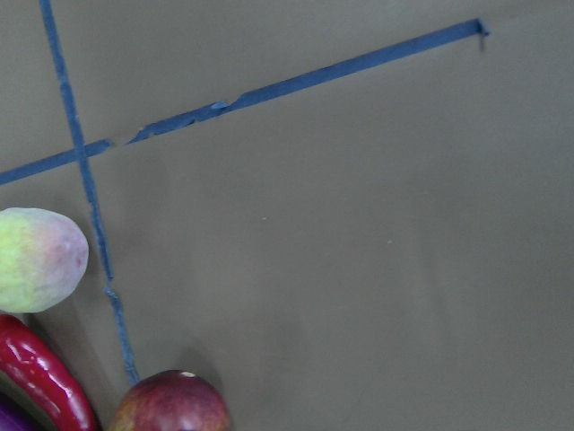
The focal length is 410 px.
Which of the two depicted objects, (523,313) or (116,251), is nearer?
(523,313)

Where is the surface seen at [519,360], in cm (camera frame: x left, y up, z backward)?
(-15.0, -9.5, -26.8)

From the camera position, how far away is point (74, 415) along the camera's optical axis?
0.317 metres

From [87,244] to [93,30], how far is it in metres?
0.168

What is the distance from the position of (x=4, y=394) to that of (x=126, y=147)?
0.234 metres

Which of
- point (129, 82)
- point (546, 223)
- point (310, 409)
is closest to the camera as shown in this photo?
point (546, 223)

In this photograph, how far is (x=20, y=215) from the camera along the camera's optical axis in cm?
27.5

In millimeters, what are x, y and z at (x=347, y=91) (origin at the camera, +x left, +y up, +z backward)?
(-41, 85, -286)

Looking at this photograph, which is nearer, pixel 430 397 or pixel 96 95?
pixel 430 397

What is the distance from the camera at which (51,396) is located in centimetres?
31.5

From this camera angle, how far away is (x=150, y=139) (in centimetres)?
31.8

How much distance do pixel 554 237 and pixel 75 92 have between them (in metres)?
0.363

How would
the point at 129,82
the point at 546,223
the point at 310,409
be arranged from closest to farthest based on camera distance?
1. the point at 546,223
2. the point at 310,409
3. the point at 129,82

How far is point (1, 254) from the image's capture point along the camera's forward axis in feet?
0.850

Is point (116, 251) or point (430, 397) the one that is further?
point (116, 251)

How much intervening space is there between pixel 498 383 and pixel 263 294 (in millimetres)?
167

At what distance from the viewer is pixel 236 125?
304 mm

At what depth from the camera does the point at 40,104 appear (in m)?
0.338

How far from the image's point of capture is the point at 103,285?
1.077ft

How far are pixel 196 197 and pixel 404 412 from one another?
0.211 metres

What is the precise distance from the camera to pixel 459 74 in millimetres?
271

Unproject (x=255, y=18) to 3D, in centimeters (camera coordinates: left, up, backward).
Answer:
(2.4, 14.1, -29.9)

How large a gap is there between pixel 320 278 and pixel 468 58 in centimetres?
17.6
